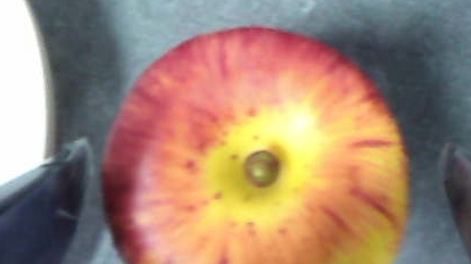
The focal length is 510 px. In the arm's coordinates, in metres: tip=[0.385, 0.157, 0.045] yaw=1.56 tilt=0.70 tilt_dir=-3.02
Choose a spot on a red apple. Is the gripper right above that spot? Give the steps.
Red apple: at (255, 176)
Spot straight below the gripper: (269, 158)
Offset right in the picture ≈ 0.001 m
Offset up in the picture ≈ -0.008 m
Picture right, in the arm's axes = (cos(yaw), sin(yaw)) = (cos(1.56), sin(1.56)) = (0.011, 1.000)
Picture up, in the arm's axes = (-sin(yaw), cos(yaw)) = (-1.000, 0.011)
Move = offset right · picture right + offset up · picture up = 0.001 · (0.011, 1.000) + (-0.008) · (-1.000, 0.011) = (0.008, 0.001) m
New position = tip + move = (0.385, 0.157) + (0.008, 0.001) = (0.393, 0.158) m
Distance to move = √(0.008² + 0.001²) = 0.008 m
Lined up (within 0.02 m)? 0.008 < 0.02, so yes
